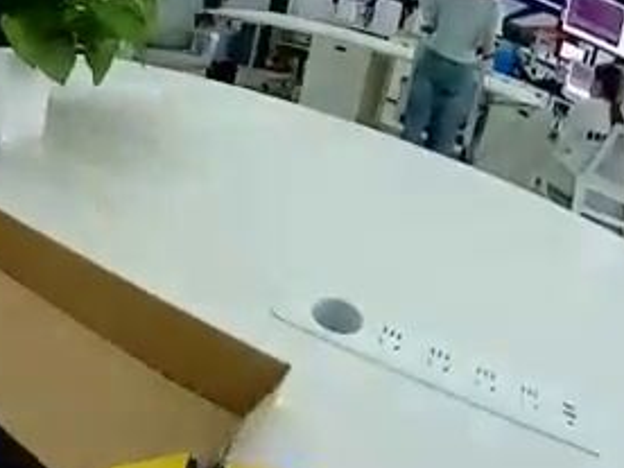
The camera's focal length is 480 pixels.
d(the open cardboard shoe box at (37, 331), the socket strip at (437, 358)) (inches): 11.1
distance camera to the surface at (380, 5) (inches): 201.0
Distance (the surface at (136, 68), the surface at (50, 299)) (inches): 32.5
